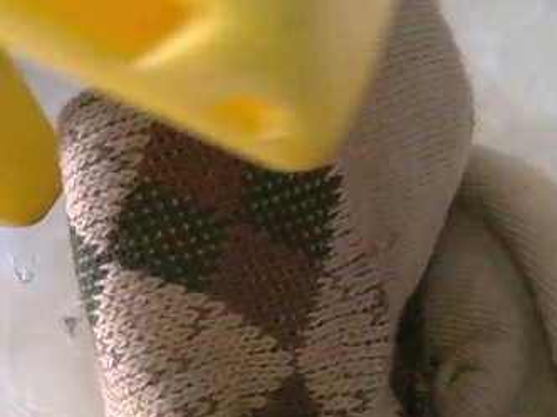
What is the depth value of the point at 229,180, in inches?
3 in.
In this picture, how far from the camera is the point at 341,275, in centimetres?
About 9 cm.
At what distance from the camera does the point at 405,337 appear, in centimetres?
Close to 11 cm.
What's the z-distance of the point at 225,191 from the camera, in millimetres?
I'd estimate 82 mm.
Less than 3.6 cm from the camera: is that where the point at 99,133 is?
no
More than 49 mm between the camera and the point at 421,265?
yes
